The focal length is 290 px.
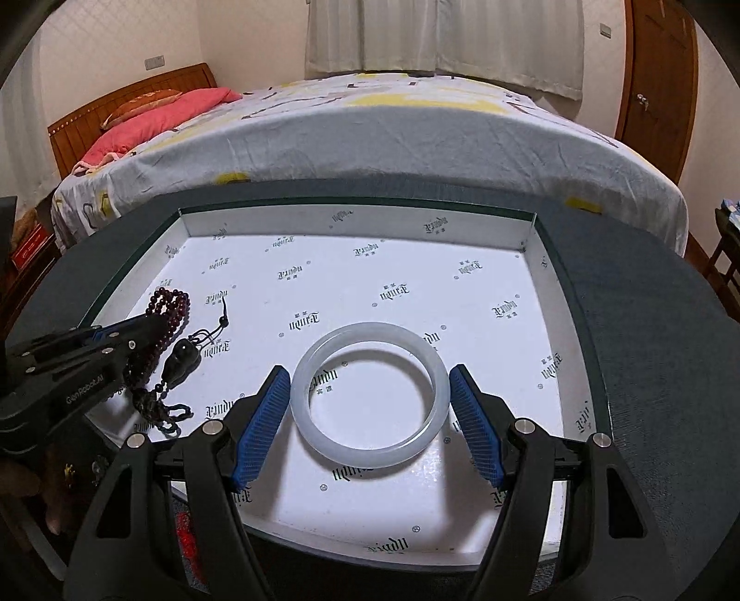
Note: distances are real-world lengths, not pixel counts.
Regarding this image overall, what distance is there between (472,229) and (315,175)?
11.09 inches

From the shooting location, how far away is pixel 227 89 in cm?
108.5

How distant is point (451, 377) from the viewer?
115 mm

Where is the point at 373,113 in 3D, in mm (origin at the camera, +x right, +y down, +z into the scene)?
(5, -255, 335)

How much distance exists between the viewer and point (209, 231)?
24.7 centimetres

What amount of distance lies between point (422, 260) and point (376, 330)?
86 mm

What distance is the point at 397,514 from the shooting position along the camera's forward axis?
94 millimetres

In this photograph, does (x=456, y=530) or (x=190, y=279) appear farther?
(x=190, y=279)

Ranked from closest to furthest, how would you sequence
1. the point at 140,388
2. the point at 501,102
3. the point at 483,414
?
1. the point at 483,414
2. the point at 140,388
3. the point at 501,102

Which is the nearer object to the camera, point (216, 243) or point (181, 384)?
point (181, 384)

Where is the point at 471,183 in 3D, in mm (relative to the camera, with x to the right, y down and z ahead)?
(138, -155, 348)

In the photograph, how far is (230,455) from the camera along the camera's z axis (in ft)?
0.214

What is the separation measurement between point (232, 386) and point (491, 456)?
133mm

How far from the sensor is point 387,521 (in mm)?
92

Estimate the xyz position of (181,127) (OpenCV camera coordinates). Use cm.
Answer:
(-68.2, -61.7, 72.6)

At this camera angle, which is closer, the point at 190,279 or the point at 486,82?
the point at 190,279

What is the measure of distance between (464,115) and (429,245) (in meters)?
0.238

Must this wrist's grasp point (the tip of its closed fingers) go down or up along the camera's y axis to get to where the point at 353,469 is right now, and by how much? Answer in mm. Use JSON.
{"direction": "down", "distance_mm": 39}

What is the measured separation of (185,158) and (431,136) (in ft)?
1.523

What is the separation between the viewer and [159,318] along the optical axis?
0.490 ft

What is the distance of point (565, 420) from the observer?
10.9cm

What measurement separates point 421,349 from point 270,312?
0.333 feet

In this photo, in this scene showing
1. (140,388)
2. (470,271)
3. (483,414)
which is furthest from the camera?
(470,271)

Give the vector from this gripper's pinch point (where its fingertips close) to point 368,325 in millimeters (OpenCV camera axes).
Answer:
(-2, -23, 5)

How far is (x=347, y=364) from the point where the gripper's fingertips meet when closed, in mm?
22

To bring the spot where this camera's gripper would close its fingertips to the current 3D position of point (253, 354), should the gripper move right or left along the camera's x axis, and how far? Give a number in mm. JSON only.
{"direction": "left", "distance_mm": 69}

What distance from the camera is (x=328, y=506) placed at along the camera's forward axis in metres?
0.097
